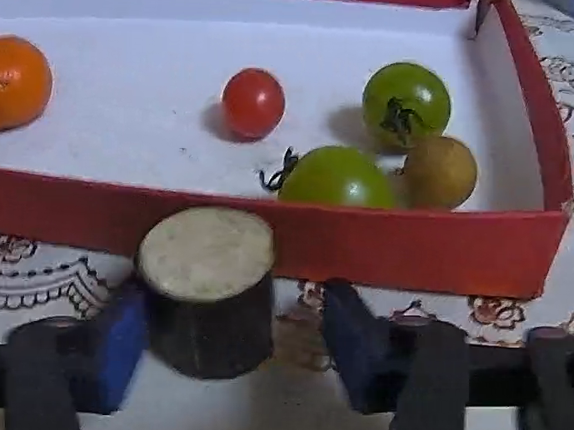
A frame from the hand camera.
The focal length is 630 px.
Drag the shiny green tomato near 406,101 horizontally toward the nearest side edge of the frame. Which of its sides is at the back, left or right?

left

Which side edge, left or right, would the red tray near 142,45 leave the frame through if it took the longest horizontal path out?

right

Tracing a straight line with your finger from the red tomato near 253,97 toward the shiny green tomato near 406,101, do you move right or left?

right

